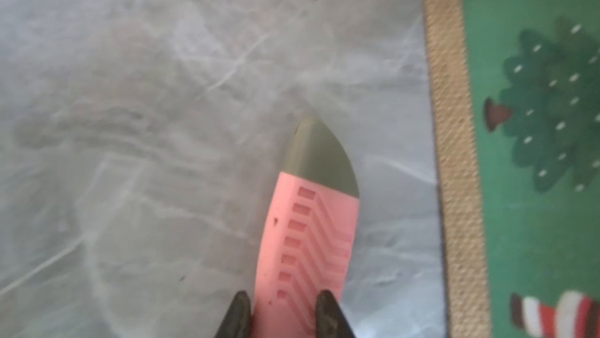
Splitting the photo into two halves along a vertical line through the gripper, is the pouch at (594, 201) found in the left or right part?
right
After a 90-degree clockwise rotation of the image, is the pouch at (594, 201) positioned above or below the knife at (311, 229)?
below
